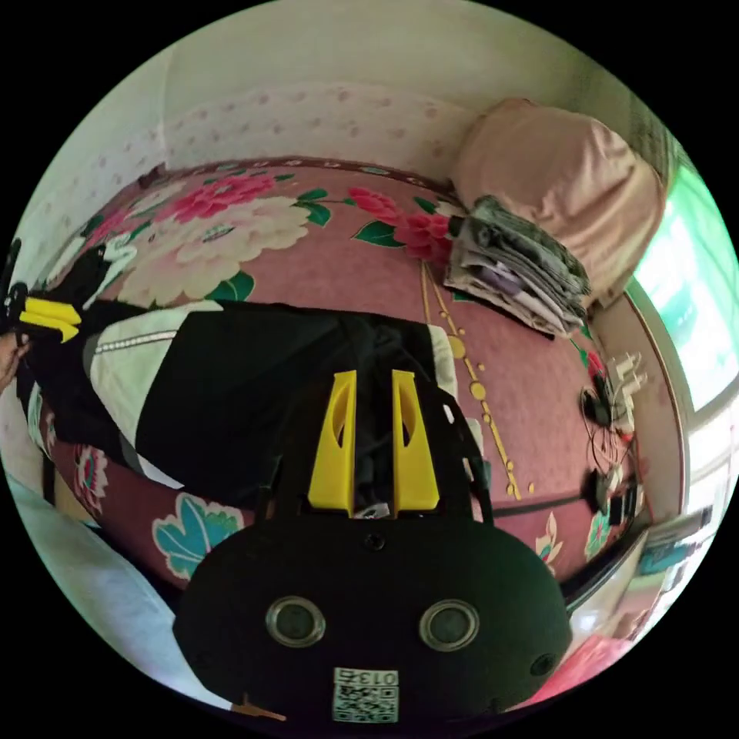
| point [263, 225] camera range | 50.9 cm |
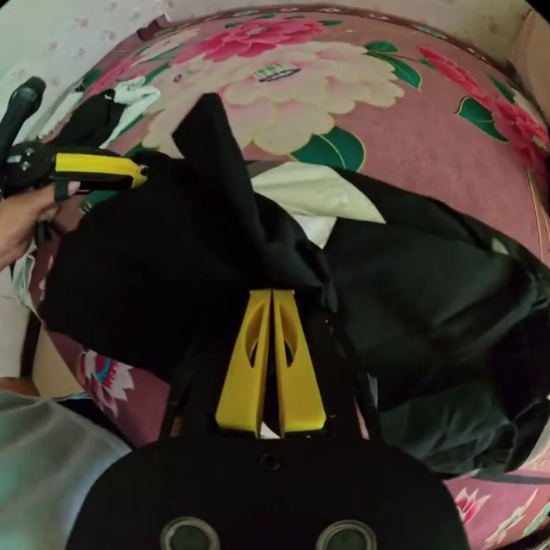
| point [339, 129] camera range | 30.6 cm |
